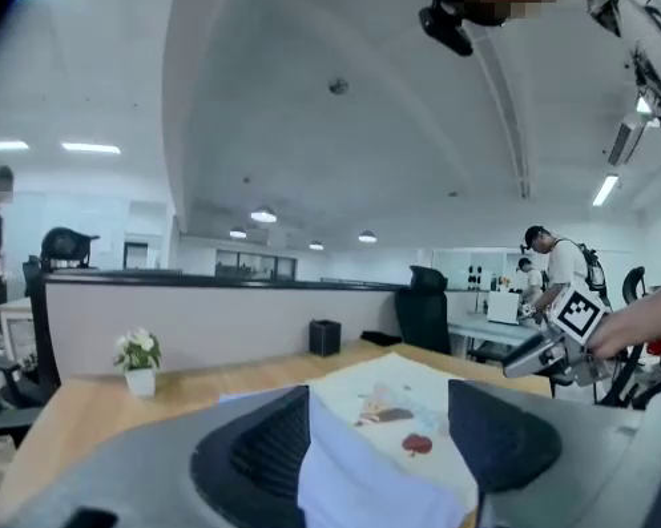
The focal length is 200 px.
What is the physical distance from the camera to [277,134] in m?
3.403

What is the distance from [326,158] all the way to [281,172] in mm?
1169

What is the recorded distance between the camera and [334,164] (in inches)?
166.01

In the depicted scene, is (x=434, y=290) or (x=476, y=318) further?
(x=476, y=318)

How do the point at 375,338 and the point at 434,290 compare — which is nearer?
the point at 375,338

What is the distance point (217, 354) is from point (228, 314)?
0.128 m

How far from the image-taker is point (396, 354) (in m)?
0.699

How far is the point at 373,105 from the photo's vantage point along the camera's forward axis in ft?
8.461

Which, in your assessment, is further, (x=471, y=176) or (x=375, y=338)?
(x=471, y=176)

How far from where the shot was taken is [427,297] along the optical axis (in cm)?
110.9

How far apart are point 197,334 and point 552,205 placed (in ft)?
19.739

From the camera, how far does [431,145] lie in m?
3.121

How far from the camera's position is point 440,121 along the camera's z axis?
254.0 cm

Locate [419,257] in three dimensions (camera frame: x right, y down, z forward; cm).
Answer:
(266.1, -24.4, 566.2)

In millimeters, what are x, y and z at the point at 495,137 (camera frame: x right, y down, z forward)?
(2571, -2240, 2388)

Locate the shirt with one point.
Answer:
[381, 484]

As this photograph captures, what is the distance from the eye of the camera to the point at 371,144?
3446 millimetres

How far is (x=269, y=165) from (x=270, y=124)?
4.054ft
